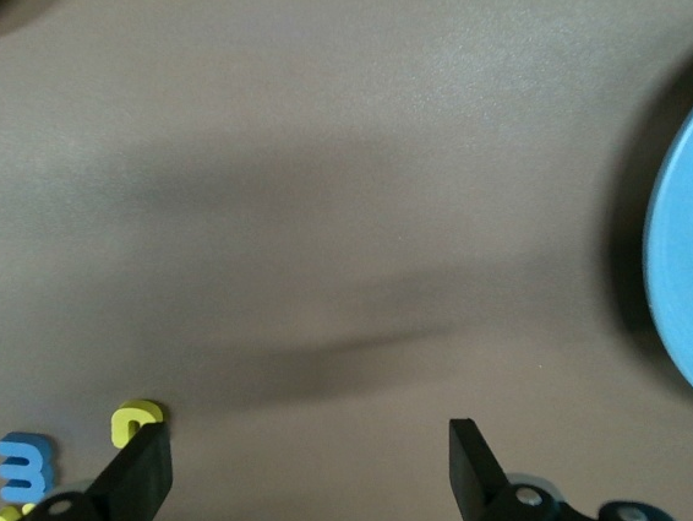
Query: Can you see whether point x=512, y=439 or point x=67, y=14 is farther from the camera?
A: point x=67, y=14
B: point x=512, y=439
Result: B
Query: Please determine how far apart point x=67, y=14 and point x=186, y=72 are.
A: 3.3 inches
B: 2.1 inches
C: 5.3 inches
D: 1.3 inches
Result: B
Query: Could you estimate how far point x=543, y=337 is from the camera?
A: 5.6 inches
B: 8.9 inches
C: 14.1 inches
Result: B
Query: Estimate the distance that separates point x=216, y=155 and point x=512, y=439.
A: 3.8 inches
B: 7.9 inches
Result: B
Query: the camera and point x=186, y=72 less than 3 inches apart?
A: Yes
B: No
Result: B
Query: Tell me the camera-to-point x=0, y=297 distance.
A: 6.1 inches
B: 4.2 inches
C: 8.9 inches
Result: C
